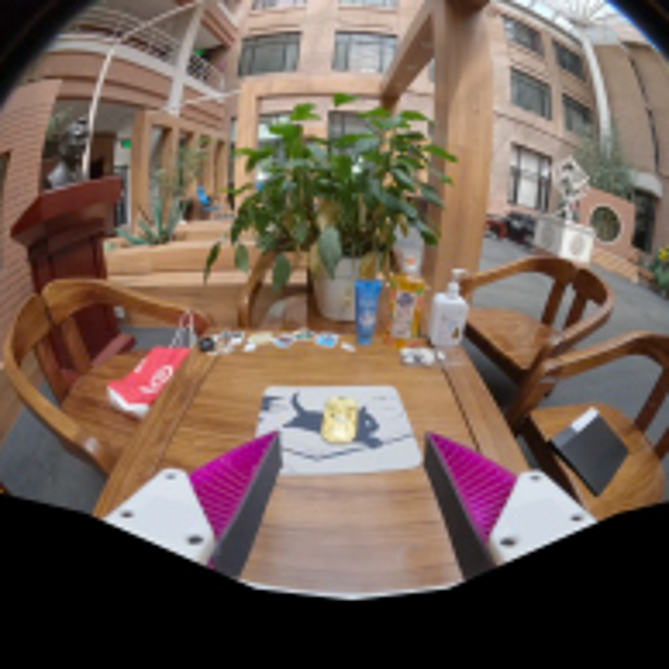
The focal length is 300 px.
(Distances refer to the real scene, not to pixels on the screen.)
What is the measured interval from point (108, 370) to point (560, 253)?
6317mm

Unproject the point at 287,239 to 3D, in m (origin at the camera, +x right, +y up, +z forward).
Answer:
(-0.188, 0.375, 1.151)

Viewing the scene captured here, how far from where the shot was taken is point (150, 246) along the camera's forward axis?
7.440 ft

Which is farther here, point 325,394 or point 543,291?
point 543,291

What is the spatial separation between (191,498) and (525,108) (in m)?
9.91

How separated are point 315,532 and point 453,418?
32.1cm

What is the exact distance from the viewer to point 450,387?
0.59 meters

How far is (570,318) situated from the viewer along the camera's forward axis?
115.6 centimetres

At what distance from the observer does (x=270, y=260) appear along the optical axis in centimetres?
129.9

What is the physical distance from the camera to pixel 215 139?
6.23m

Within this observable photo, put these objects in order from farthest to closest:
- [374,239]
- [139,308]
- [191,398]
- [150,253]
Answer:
[150,253] → [374,239] → [139,308] → [191,398]

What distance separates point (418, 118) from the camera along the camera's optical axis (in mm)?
808

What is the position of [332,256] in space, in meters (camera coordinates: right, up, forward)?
(-0.007, 0.240, 0.917)

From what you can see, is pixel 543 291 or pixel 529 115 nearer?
pixel 543 291

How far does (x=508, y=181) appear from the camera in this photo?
21.684ft

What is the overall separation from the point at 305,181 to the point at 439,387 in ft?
2.62

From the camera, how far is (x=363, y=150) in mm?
864

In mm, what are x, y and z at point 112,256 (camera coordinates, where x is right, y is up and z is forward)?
(-2064, 688, 2128)

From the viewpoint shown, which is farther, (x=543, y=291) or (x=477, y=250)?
(x=543, y=291)

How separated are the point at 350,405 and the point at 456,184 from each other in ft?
5.06

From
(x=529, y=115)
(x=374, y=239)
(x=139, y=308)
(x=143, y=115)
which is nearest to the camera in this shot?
(x=139, y=308)

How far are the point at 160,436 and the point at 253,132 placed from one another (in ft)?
16.17

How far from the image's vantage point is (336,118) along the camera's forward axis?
6.51 metres
